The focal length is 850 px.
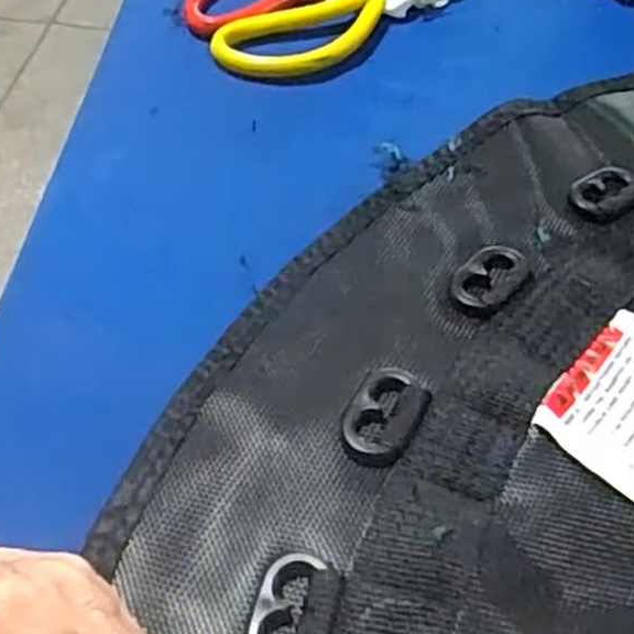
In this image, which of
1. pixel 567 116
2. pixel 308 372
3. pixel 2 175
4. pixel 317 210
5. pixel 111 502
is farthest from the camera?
pixel 2 175

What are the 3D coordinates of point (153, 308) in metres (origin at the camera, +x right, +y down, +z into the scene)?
(-0.069, -0.004, 0.365)

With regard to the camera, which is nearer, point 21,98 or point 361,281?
point 361,281

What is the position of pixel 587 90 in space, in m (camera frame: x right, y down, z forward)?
(0.152, -0.127, 0.469)

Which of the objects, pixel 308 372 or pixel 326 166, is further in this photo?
pixel 326 166

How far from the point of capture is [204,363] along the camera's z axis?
0.34 meters

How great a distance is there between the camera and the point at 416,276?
0.37 meters

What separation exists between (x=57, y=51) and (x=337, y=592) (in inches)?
64.10

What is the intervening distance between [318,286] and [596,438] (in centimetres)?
13.1

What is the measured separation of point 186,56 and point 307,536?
0.29 m

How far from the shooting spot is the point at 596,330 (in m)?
0.35

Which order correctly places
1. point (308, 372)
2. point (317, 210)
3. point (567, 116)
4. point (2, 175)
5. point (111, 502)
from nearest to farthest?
point (111, 502), point (308, 372), point (317, 210), point (567, 116), point (2, 175)

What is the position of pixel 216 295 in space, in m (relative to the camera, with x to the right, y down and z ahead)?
(-0.043, -0.009, 0.369)

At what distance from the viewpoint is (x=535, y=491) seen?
1.009 ft

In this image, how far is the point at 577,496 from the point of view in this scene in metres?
0.31

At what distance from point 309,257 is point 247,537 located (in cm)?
13.6

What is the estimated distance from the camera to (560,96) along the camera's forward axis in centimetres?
46.1

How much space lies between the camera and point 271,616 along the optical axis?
27.7cm

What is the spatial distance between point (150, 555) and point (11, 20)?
1.76 metres

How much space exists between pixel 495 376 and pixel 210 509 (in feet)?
0.40

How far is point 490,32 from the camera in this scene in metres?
0.51

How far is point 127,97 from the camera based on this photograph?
0.45 m

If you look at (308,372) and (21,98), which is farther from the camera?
(21,98)
